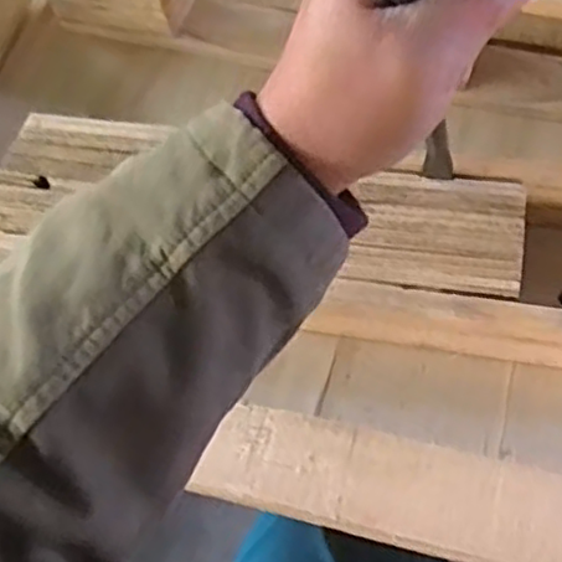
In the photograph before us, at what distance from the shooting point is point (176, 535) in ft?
3.824

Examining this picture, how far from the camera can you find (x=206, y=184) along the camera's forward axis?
27.8 centimetres

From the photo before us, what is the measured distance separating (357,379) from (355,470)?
0.070 metres

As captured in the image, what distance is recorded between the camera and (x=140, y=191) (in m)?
0.286

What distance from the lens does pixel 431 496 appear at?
483 mm

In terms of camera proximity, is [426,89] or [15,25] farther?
[15,25]

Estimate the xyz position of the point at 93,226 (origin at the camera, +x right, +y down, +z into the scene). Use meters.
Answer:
(-0.067, -0.020, 0.290)

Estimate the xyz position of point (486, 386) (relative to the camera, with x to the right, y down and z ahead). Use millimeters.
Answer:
(139, 71, 525)

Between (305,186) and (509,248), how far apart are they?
10.47 inches

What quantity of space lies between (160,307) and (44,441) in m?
0.058

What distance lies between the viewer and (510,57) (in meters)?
0.611

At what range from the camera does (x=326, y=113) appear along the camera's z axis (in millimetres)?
265

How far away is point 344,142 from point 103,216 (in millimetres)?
91

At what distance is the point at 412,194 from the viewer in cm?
53.2

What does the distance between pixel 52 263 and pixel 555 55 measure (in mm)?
506

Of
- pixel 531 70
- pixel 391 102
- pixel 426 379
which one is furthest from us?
pixel 531 70

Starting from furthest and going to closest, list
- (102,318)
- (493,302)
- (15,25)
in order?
1. (15,25)
2. (493,302)
3. (102,318)

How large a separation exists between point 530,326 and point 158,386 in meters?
0.275

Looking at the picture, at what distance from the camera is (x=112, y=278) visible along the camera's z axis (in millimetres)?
283

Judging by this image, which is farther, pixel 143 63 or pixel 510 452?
pixel 143 63

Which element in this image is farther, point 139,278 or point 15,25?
point 15,25

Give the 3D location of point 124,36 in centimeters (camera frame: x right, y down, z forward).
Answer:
(-14.8, -23.3, 74.6)

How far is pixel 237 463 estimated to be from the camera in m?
0.508
